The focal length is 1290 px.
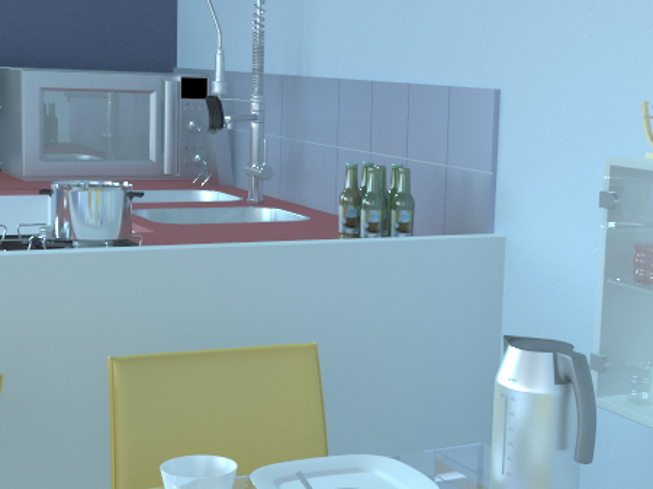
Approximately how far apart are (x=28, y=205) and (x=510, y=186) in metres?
1.75

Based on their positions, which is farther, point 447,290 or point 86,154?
point 86,154

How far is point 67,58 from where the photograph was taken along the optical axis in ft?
15.0

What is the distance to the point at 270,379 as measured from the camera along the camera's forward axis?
6.96ft

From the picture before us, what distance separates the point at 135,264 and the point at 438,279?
0.66 m

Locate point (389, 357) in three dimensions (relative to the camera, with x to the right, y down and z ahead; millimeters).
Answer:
(134, 240, 2732)

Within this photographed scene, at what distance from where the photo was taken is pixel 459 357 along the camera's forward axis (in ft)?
9.21

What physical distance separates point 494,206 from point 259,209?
998 mm

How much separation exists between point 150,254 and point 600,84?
3.04 ft

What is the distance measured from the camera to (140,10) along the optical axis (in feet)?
15.3

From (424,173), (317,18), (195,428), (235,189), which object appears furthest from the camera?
(235,189)

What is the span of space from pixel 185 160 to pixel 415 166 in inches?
56.6

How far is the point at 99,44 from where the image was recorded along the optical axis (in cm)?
461

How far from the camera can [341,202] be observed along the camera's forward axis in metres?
2.93

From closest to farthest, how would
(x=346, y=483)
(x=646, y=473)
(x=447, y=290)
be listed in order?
1. (x=346, y=483)
2. (x=646, y=473)
3. (x=447, y=290)

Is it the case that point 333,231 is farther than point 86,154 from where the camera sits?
No

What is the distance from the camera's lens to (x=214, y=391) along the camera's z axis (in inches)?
82.1

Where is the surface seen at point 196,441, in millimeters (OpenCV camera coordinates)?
(-202, 311, 2065)

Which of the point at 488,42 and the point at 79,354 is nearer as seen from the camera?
the point at 79,354

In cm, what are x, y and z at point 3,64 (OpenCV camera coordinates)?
(-107, -60, 449)

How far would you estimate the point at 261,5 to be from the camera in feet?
13.2

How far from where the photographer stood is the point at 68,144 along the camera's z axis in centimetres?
424

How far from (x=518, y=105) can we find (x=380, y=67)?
65 cm
